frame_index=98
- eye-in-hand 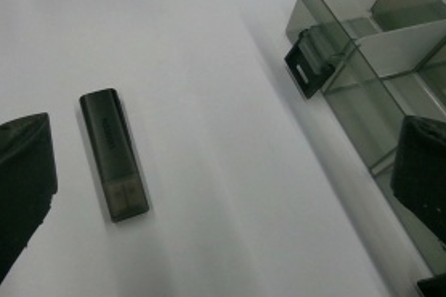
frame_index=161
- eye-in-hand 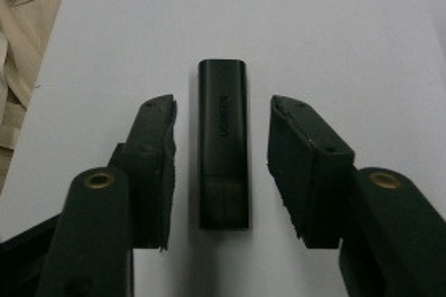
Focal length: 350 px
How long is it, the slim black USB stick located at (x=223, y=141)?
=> 6.1 centimetres
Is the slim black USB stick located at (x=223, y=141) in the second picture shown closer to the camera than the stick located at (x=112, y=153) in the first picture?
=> yes
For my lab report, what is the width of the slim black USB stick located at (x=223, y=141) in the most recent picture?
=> 1.6 centimetres
